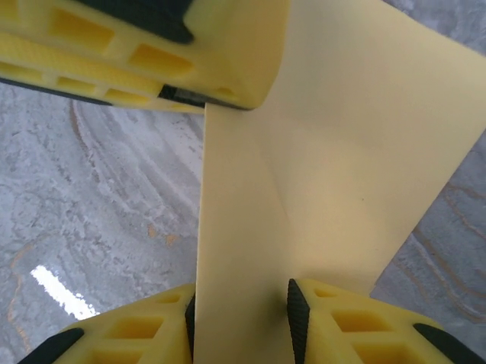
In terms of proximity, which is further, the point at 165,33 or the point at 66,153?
the point at 66,153

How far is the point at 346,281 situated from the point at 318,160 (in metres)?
0.044

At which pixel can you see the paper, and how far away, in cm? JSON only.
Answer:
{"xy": [342, 152], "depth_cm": 11.1}

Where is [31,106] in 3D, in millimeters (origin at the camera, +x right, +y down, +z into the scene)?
(-90, -32, 125)

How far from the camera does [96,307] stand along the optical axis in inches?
4.04

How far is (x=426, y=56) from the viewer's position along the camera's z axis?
119 mm

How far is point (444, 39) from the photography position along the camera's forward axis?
0.123m

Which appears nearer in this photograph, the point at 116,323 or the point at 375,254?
the point at 116,323

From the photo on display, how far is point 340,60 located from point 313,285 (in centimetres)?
8.8

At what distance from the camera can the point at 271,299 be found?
0.099m

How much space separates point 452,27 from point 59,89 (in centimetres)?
15.0

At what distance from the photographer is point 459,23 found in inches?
4.94

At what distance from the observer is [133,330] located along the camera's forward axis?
0.233 ft

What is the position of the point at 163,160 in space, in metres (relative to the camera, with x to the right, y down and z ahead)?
(-0.031, -0.008, 0.116)

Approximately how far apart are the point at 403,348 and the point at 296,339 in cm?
3.5

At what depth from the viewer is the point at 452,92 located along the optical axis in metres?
0.115

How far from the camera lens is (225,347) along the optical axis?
0.294 feet

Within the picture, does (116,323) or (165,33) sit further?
(116,323)
